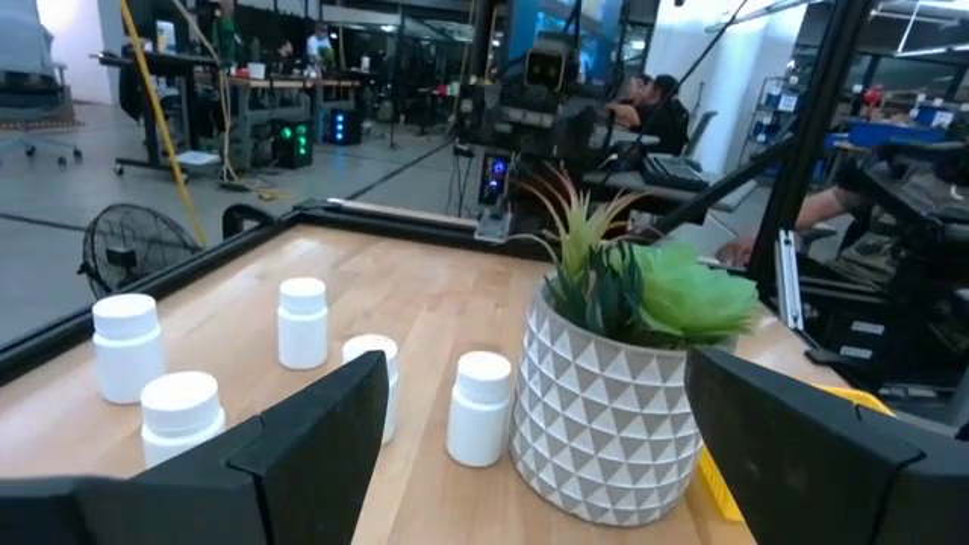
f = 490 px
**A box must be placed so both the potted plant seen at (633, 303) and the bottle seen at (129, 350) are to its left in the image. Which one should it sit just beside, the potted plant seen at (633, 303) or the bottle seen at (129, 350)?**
the potted plant

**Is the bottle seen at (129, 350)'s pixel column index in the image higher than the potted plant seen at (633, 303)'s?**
no

